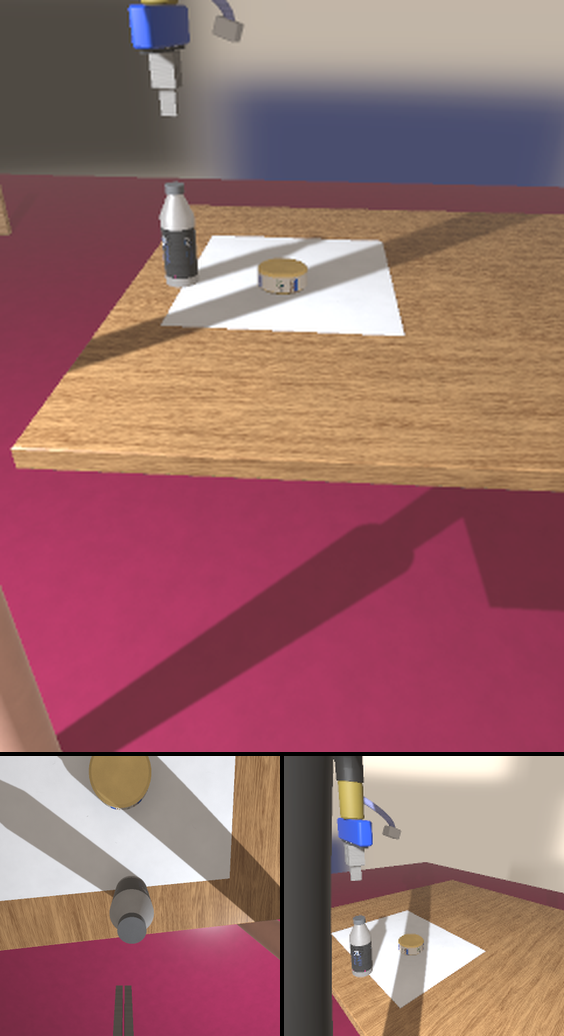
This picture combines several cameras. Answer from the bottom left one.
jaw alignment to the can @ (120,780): left 0 centimeters, up 16 centimeters
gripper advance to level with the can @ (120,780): 23 centimeters
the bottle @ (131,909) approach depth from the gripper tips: 12 centimeters
